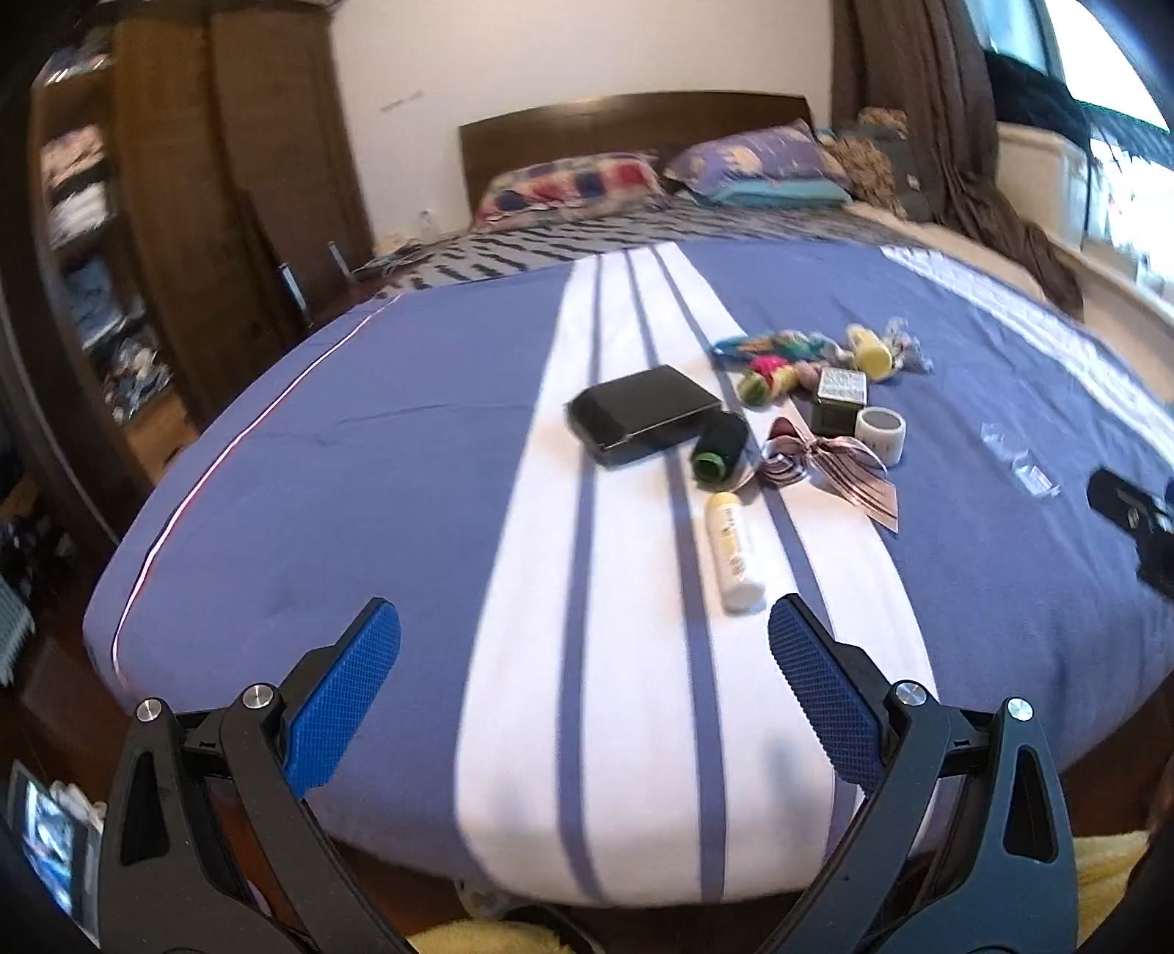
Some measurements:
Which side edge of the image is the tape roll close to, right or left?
Right.

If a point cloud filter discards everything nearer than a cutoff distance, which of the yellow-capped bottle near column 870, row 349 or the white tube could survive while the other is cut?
The yellow-capped bottle.

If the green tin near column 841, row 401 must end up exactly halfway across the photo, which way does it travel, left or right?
Left.

